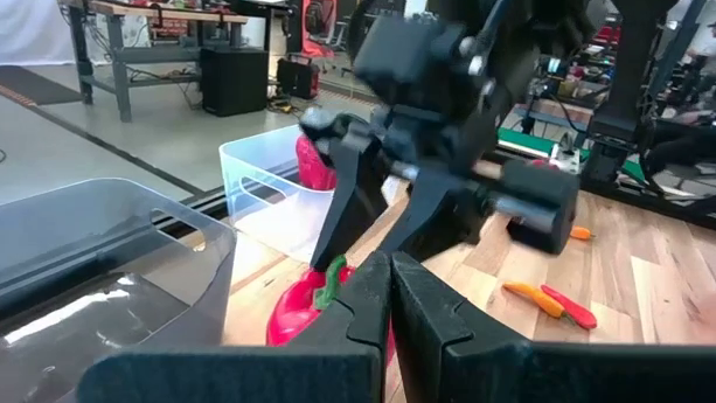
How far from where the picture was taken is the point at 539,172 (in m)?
0.17

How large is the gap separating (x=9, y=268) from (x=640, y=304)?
1.770 ft

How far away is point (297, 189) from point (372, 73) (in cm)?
15.5

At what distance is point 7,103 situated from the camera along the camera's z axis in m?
3.08

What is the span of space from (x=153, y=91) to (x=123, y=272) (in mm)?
4357

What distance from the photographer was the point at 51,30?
3.96 m

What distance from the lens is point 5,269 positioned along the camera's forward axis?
249 mm

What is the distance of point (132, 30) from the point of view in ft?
11.28

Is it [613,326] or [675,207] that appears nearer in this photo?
[613,326]

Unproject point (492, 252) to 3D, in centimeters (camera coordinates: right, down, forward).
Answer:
(15.1, 5.8, 42.4)

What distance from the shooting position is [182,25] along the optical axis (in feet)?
12.09

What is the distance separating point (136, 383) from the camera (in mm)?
35

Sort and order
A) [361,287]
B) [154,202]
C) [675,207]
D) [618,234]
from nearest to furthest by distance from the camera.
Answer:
[361,287] < [154,202] < [618,234] < [675,207]

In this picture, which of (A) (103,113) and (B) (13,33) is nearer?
(A) (103,113)

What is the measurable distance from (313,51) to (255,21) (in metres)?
0.93

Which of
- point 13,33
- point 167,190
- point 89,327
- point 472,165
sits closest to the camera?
point 472,165

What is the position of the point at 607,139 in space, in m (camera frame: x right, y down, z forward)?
(0.407, -0.101, 0.612)

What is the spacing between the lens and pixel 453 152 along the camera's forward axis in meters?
0.21

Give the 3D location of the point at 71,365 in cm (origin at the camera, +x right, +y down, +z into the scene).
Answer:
(-17.6, 10.1, 22.9)

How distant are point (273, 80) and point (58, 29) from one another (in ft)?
7.46

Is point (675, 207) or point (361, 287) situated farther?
point (675, 207)

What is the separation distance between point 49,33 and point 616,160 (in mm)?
5239

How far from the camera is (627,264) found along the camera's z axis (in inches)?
17.54
